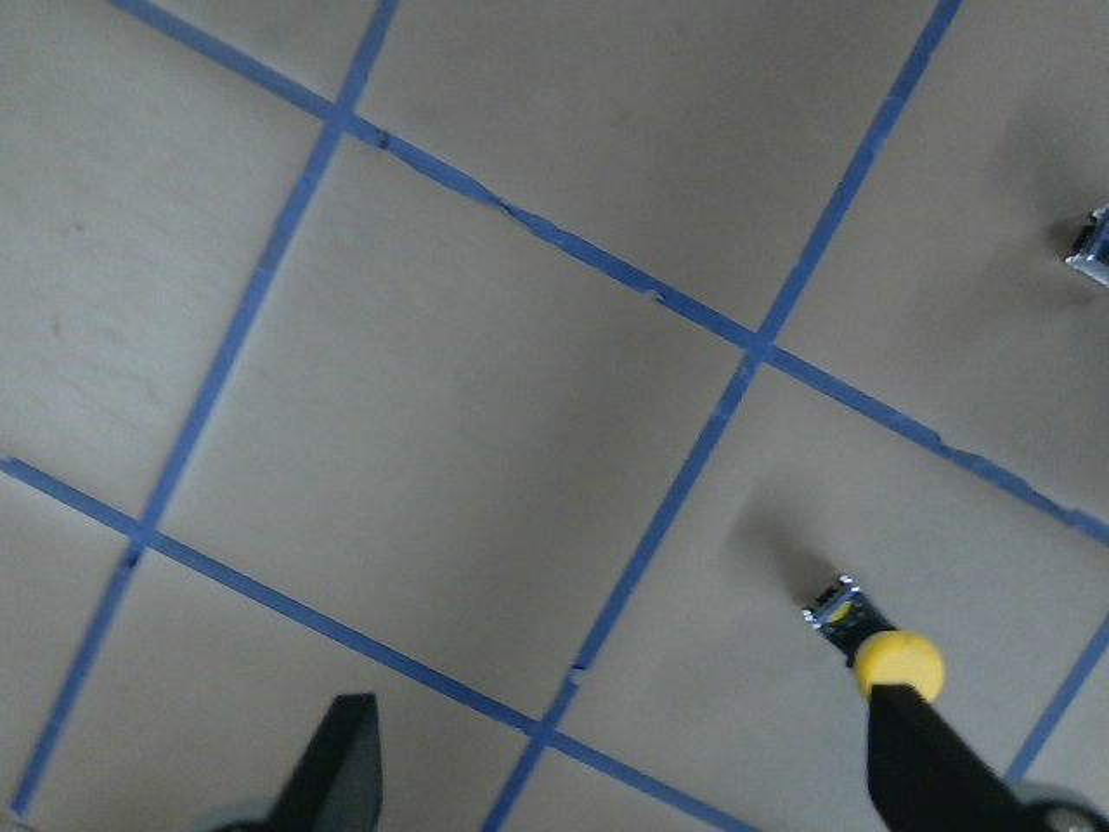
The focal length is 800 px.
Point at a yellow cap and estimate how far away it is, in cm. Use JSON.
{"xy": [894, 657], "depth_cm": 35.5}
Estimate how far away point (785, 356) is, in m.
0.408
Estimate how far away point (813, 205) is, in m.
0.397
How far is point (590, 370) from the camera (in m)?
0.411
